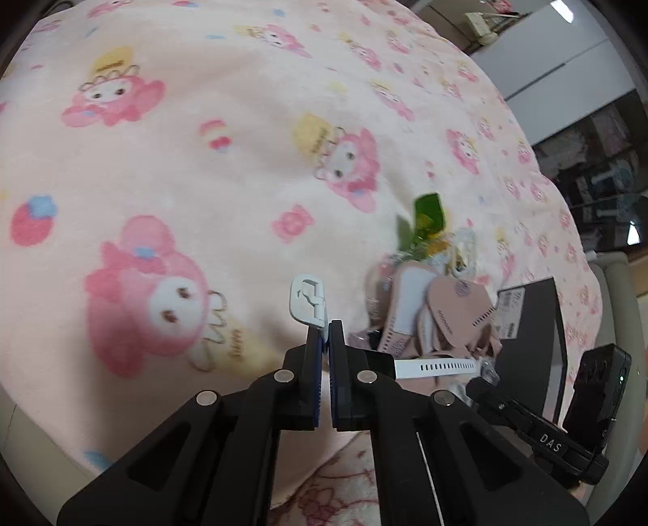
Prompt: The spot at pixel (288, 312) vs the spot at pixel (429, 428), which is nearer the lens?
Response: spot at pixel (429, 428)

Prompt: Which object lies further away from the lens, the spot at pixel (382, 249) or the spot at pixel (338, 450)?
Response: spot at pixel (382, 249)

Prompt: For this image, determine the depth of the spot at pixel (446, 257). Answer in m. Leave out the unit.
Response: 0.214

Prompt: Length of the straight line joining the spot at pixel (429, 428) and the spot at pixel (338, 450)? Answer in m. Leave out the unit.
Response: 0.113

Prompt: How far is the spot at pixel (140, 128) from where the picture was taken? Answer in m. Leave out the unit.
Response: 0.117

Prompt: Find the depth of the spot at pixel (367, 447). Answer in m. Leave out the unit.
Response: 0.148

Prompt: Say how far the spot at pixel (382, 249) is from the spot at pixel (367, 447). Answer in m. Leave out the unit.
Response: 0.164

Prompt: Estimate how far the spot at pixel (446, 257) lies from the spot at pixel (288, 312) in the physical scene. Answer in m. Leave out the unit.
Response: 0.155

